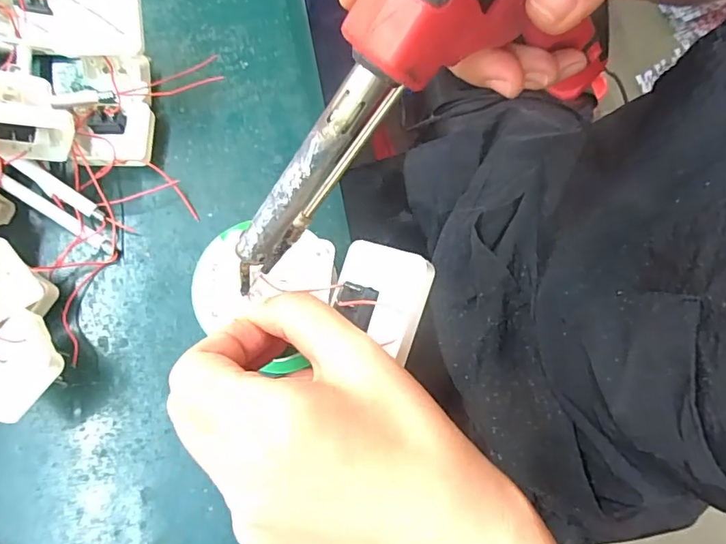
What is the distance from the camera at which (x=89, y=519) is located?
0.821ft

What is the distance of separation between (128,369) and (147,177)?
119mm

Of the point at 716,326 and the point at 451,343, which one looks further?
the point at 451,343

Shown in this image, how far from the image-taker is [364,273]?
0.211 metres

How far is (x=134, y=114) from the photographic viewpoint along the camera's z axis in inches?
12.03

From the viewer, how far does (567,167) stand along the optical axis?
0.338 m

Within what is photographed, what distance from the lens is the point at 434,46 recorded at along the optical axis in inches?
6.08

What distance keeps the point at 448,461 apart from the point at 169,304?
191 millimetres

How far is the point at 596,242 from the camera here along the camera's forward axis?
11.23 inches

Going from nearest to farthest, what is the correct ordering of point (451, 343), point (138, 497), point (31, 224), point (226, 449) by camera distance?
point (226, 449), point (138, 497), point (31, 224), point (451, 343)

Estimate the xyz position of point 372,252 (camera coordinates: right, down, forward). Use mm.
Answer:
(4, -8, 210)

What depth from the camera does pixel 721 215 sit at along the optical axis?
0.742ft

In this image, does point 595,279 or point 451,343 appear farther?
point 451,343

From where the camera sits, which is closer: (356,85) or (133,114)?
(356,85)

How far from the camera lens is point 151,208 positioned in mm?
302

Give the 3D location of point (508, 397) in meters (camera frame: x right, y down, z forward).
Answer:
(0.113, 0.097, 0.394)

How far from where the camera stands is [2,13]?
0.899 feet

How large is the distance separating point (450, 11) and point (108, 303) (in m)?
0.239

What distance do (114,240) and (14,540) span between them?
0.525 ft

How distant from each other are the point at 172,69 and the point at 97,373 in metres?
0.205

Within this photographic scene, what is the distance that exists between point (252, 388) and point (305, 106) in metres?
0.230

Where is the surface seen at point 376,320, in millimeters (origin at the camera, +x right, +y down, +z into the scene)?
(6, 20, 205)

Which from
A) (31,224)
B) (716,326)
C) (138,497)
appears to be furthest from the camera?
(31,224)
